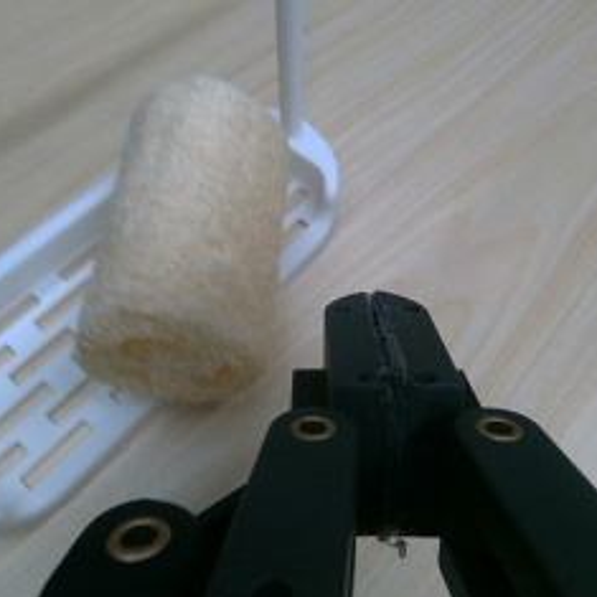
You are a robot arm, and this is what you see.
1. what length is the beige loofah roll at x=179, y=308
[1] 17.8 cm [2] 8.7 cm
[2]
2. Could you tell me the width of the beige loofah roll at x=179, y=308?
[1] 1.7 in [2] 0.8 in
[1]
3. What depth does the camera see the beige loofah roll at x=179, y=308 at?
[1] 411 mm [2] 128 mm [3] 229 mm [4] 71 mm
[2]
